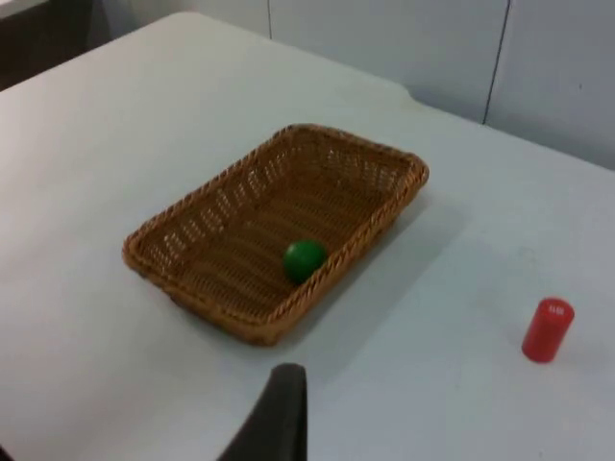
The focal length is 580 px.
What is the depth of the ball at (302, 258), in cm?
56.8
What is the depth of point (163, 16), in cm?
118.2
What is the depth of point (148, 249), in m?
0.583
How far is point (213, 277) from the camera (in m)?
0.605
